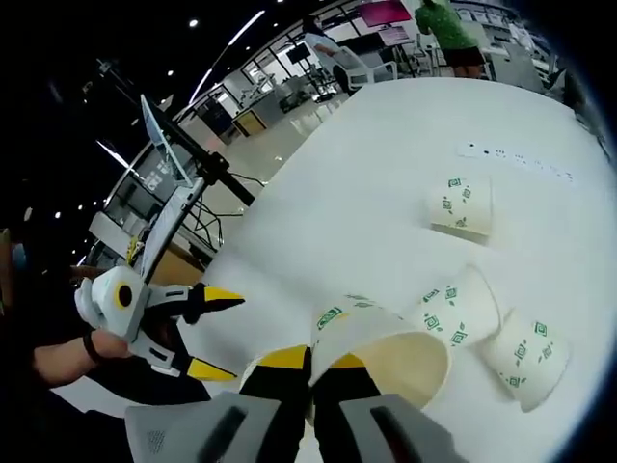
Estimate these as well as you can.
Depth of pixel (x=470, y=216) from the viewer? 163 mm
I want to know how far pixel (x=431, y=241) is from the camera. 215 mm
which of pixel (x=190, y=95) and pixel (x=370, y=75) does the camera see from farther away pixel (x=190, y=95)
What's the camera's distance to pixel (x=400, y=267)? 221 mm
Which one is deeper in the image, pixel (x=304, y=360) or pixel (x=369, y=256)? pixel (x=369, y=256)
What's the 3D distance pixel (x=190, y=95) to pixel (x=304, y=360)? 6046 mm
